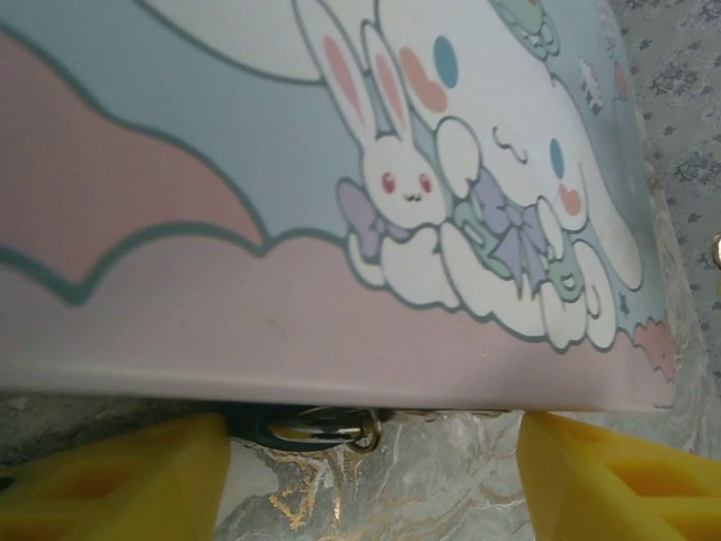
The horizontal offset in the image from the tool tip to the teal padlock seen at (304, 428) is 0.6 in left.
